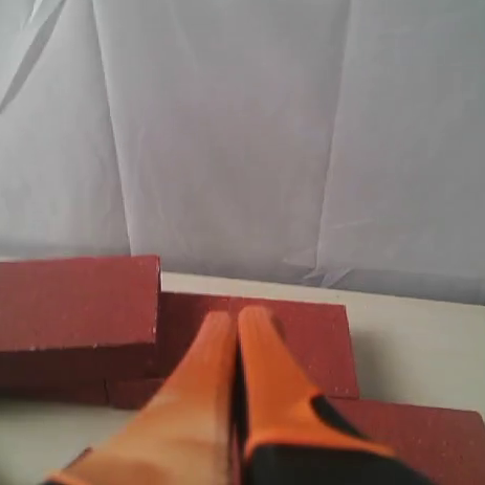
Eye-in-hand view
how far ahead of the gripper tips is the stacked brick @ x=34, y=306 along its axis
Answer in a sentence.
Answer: Only counting the approach direction, the stacked brick @ x=34, y=306 is forward of the fingertip plane by 316 mm.
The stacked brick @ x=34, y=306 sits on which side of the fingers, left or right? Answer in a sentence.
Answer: To grasp the stacked brick @ x=34, y=306, the jaws have to slide left.
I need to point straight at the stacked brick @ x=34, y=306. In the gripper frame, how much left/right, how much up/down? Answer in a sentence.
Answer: The alignment correction needed for the stacked brick @ x=34, y=306 in the gripper frame is 187 mm left and 175 mm down.
